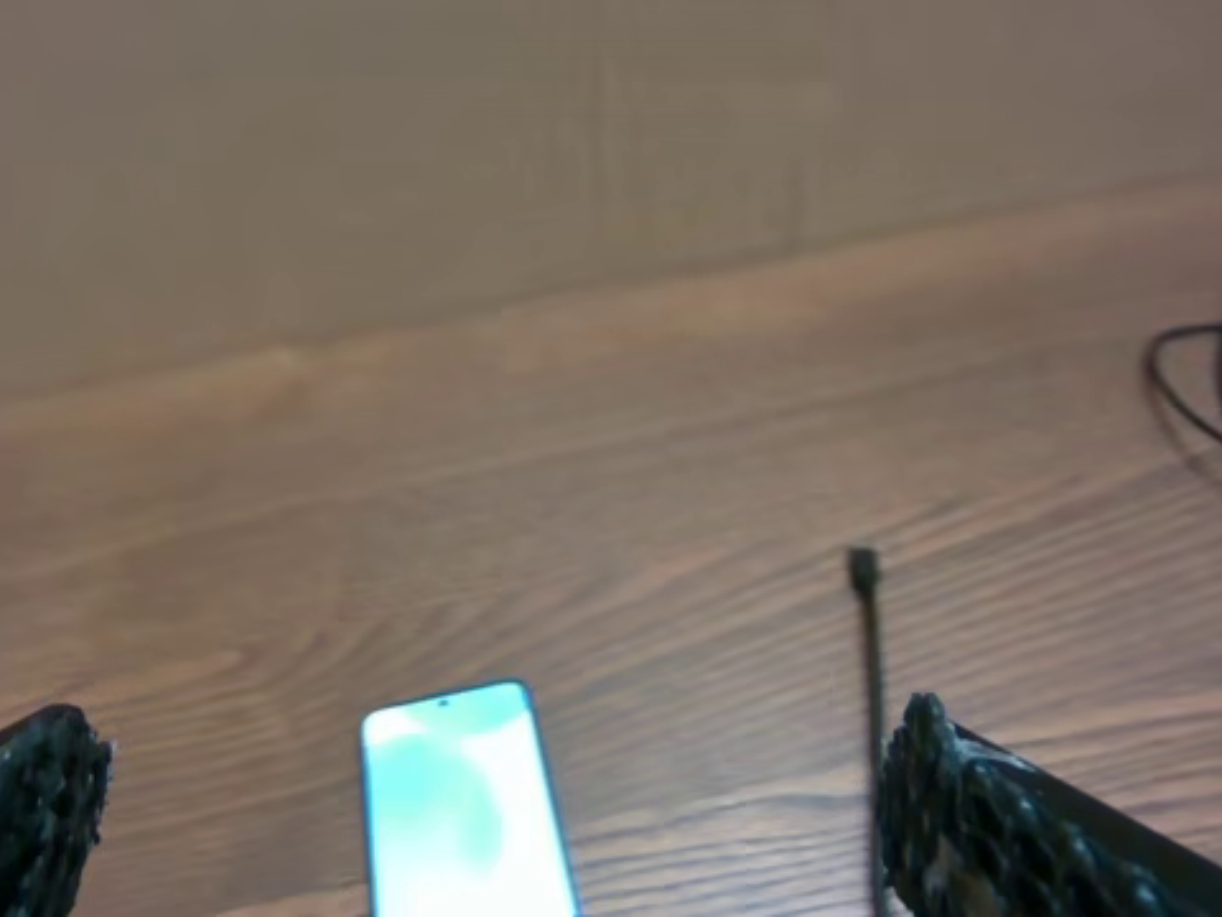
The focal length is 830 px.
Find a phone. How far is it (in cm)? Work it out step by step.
Position in the image: (464, 836)
Endpoints: (367, 811), (552, 797)
Size in pixels = sqrt((552 - 367)^2 + (811 - 797)^2) = 186 px
Real size: about 7.4 cm
Distance = focal length * real size / size in pixels = 830 * 7.4 / 186 = 33.0 cm
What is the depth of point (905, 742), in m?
0.097
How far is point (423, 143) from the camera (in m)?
0.519
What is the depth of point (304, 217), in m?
0.536
